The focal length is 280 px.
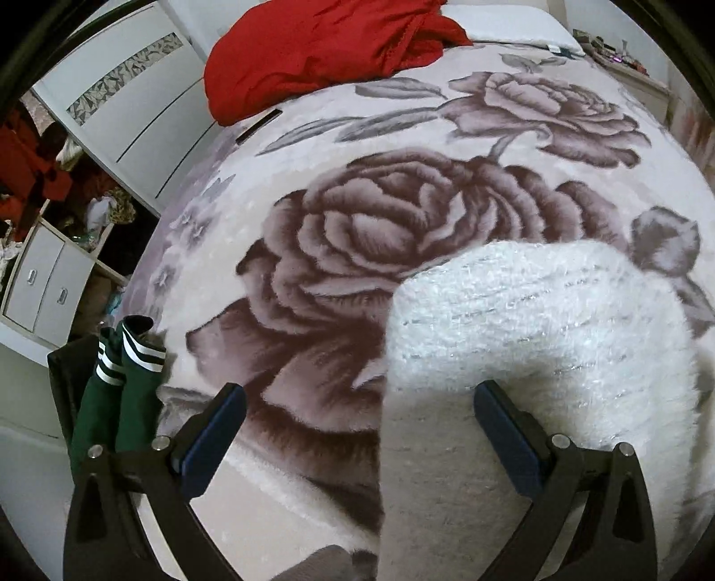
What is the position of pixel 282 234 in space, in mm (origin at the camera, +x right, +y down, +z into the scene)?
(-97, -87, 331)

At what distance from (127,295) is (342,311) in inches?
22.91

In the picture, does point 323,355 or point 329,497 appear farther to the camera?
point 323,355

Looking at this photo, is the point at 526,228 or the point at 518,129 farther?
the point at 518,129

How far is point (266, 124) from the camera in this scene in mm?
567

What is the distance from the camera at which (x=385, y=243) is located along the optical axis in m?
0.28

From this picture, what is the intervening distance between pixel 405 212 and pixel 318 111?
1.344 ft

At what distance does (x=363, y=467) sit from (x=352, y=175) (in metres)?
0.34

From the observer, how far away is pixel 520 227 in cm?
24.3

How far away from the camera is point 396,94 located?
1.471ft

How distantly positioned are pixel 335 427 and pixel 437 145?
0.38 metres

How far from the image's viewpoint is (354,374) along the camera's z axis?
0.23 metres

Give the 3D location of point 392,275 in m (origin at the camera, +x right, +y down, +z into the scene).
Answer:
(0.032, -0.027, 0.261)

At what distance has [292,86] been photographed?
21.74 inches

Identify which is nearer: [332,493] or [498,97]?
[332,493]

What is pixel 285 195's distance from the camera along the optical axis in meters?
0.37

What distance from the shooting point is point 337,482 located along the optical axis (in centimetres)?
18.7
